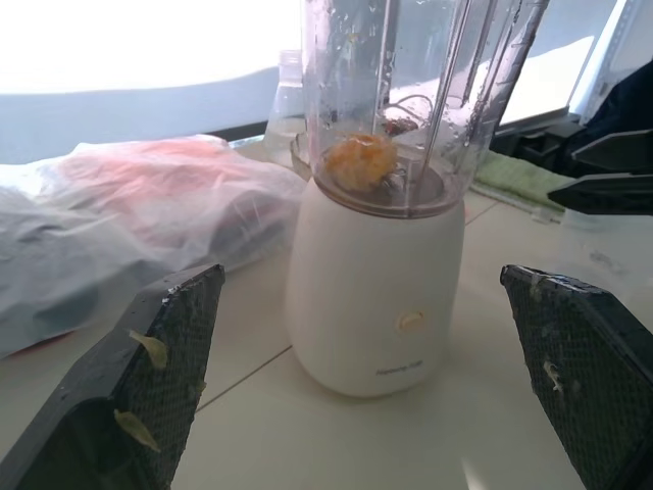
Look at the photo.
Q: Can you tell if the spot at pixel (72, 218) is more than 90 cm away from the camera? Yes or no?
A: No
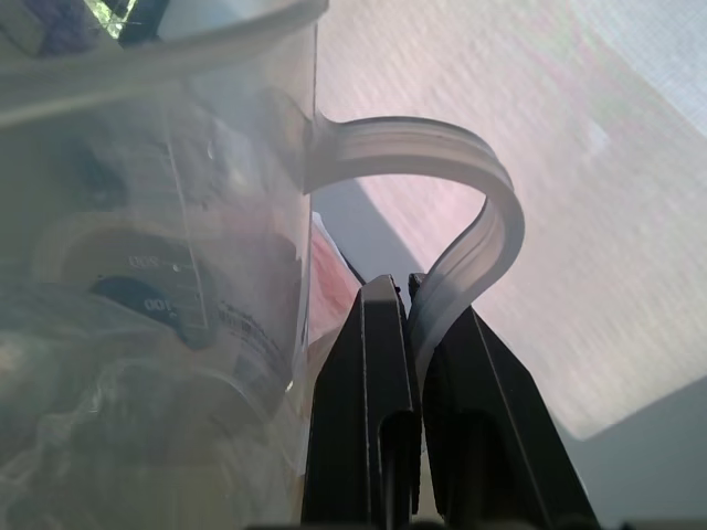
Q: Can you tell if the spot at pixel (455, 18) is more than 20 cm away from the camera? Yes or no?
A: Yes
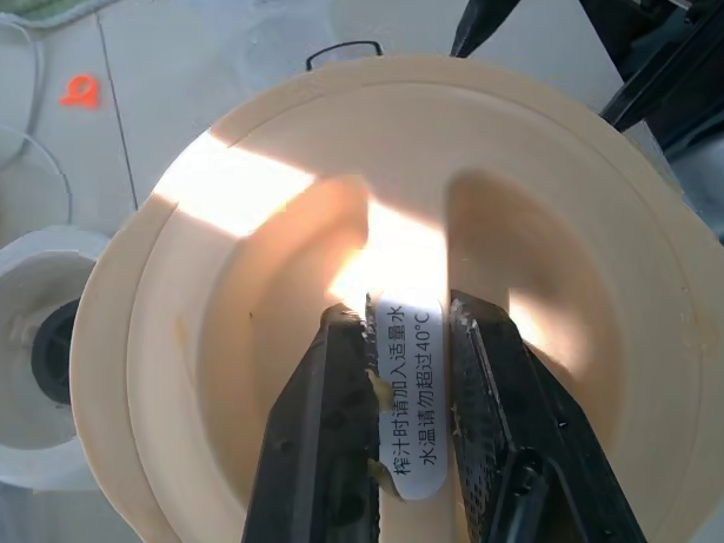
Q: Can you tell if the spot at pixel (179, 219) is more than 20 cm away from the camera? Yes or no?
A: No
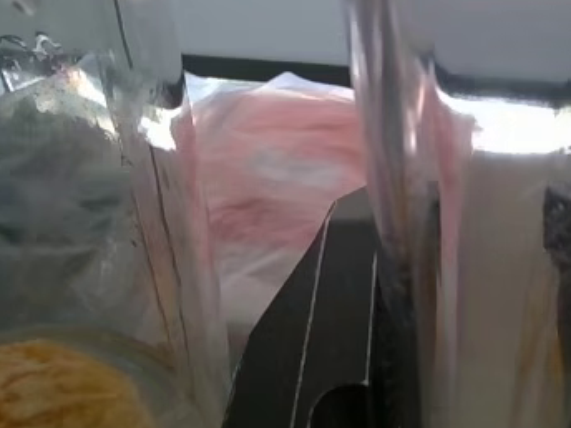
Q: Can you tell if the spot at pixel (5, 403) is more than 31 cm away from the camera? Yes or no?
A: No
